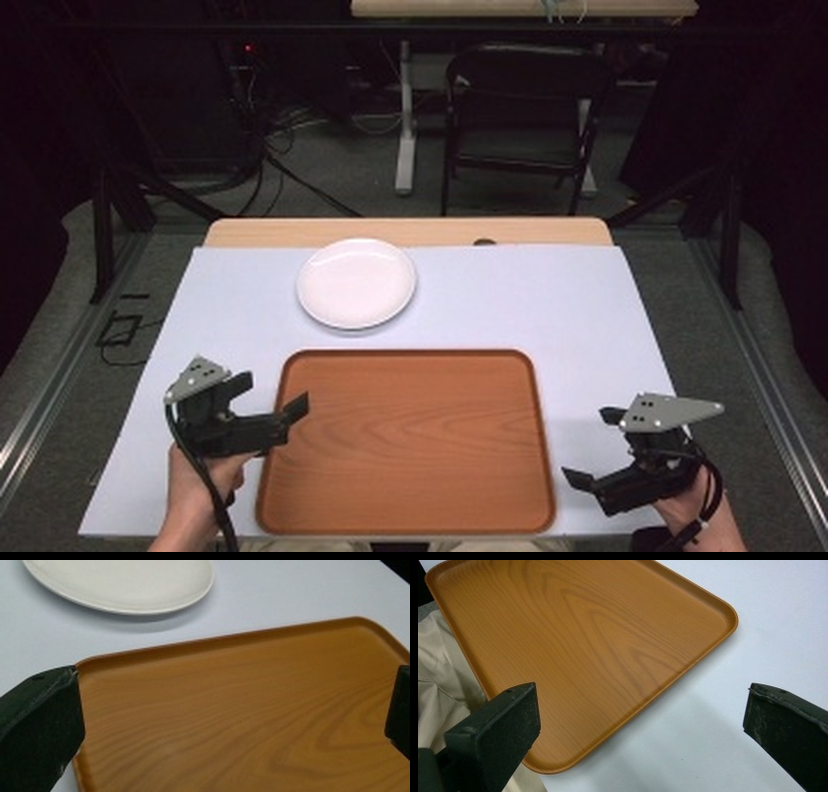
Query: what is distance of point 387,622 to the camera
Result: 43.0 centimeters.
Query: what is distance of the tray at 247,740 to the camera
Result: 23.9 centimeters.
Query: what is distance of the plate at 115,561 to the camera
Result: 34.7 centimeters.
